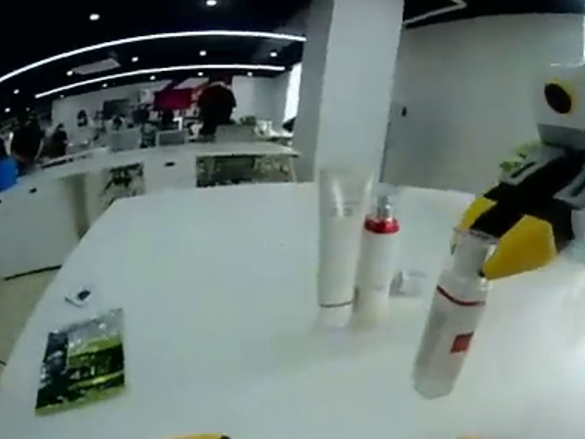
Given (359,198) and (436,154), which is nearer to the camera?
(359,198)

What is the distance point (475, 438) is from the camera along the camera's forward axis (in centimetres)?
19.6

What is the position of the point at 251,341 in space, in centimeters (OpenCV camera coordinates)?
(-4.9, 13.4, 33.5)

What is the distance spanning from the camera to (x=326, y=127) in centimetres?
268.4

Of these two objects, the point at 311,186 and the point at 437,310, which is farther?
the point at 311,186

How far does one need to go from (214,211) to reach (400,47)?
3.681 m

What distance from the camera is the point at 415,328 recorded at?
1.188 feet

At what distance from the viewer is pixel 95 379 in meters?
0.260

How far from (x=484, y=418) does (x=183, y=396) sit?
0.293 m

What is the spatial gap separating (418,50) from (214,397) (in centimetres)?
389.5

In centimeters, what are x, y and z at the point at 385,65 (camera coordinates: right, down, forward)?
(77.1, -146.7, 262.4)

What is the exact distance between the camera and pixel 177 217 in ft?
2.544

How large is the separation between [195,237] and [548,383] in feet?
2.149

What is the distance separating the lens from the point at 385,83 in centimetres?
268.7

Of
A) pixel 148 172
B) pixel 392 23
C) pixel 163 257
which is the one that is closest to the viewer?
pixel 163 257

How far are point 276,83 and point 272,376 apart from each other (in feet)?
20.473

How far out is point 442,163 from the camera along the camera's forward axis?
9.496 ft

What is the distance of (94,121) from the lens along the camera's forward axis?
15.287 feet

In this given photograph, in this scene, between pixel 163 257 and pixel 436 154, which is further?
pixel 436 154

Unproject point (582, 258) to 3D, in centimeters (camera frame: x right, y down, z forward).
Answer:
(87.5, 5.9, 67.1)

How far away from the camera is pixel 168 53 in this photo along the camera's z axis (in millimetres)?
5128

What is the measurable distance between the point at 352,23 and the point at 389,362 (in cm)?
289.8

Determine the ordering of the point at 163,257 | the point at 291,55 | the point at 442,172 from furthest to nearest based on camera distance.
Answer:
the point at 291,55 → the point at 442,172 → the point at 163,257
